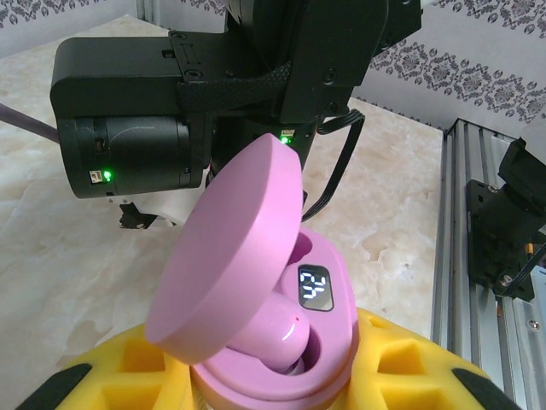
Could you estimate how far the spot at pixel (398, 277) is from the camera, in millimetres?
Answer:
370 mm
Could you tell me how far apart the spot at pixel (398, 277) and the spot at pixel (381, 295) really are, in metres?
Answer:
0.036 m
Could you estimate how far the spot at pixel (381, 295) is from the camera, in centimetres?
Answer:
35.0 cm
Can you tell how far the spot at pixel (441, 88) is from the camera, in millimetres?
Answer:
648 mm
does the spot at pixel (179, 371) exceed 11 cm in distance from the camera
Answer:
no
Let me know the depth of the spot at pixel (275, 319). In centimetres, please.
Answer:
6.8 cm
